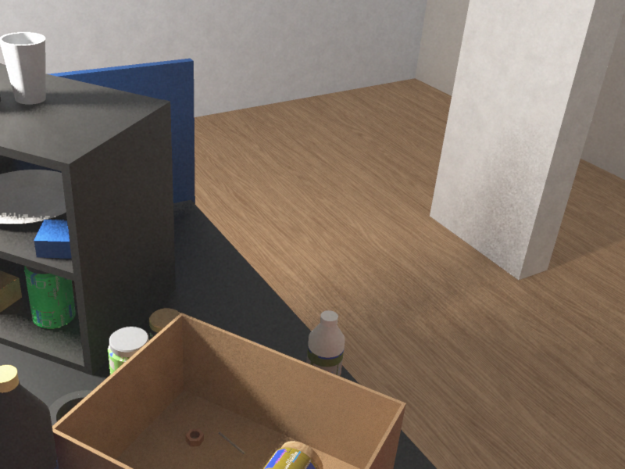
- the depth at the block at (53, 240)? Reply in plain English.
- The block at (53, 240) sits about 1.21 meters away.
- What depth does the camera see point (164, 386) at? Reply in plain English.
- 1.22 meters or so.
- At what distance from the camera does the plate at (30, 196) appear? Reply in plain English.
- About 1.39 meters from the camera.
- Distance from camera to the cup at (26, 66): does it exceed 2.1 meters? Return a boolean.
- False
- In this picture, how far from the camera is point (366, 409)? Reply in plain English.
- Roughly 1.10 meters from the viewpoint.
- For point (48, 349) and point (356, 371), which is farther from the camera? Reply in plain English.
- The more distant is point (356, 371).
